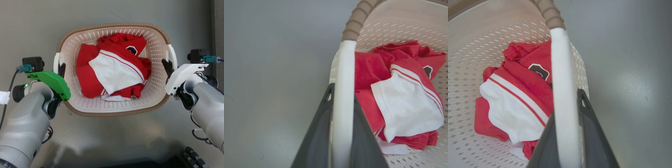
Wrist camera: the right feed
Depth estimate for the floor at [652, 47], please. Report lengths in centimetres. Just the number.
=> 16.4
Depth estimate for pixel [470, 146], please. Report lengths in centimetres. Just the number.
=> 20.9
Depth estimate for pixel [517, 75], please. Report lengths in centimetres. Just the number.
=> 17.6
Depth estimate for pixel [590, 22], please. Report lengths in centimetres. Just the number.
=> 20.4
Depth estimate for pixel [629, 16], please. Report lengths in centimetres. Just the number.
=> 17.3
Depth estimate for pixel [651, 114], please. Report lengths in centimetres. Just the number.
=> 17.6
